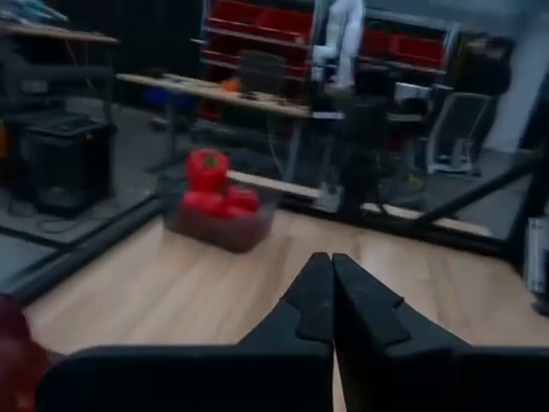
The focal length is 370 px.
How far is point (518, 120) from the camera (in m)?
4.317
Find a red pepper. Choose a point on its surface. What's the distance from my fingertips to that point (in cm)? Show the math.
Where the fingertips would meet: at (337, 274), depth ≈ 11.0 cm
Red pepper: at (206, 166), depth ≈ 68.4 cm
Forward = object depth - fingertip depth = 68.4 - 11.0 = 57.4 cm
Right of the fingertips ≈ -18.7 cm
Down from the fingertips ≈ -9.8 cm
Total distance = √(forward² + right² + down²) = √(57.4² + (-18.7)² + (-9.8)²) = 61.2 cm
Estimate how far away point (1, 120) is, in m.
2.265
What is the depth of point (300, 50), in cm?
378.9
